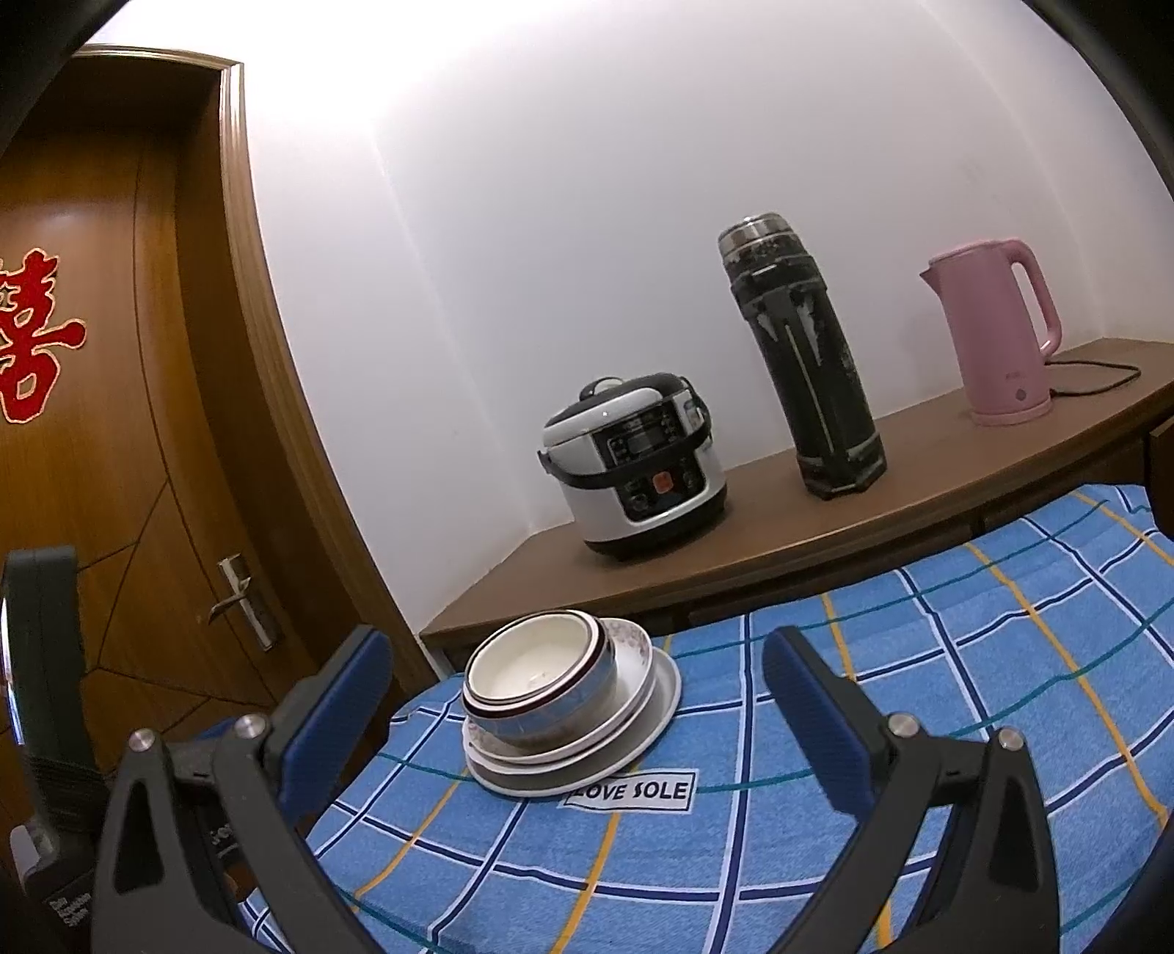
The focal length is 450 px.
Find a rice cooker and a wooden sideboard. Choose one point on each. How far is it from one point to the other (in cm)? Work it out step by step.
Rice cooker: at (629, 452), depth ≈ 50.8 cm
Wooden sideboard: at (955, 481), depth ≈ 33.1 cm
Difference across the image ≈ 32.2 cm
Depth difference = 50.8 − 33.1 = 17.7 cm
Total distance = √(difference across the image² + depth difference²) = √(32.2² + 17.7²) = 36.7 cm
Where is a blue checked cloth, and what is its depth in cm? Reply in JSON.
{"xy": [552, 875], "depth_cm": 20.2}
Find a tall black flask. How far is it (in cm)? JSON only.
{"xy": [776, 282], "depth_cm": 40.0}
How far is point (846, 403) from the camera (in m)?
0.42
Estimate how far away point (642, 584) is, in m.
0.47
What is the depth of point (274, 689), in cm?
54.8
